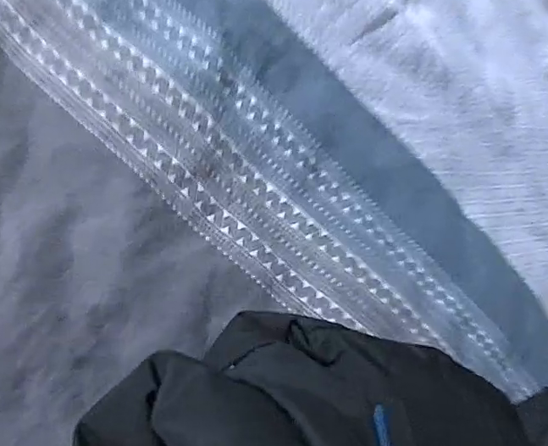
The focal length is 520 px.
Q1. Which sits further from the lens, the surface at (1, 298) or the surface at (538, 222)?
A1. The surface at (538, 222), it's more distant.

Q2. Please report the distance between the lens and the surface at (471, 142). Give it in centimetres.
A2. The depth is 30.0 cm.

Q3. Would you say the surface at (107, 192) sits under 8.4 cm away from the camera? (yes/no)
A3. No

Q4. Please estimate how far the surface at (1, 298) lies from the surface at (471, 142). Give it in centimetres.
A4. Somewhere around 26.7 cm.

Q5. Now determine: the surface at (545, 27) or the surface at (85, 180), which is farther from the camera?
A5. The more distant is the surface at (545, 27).

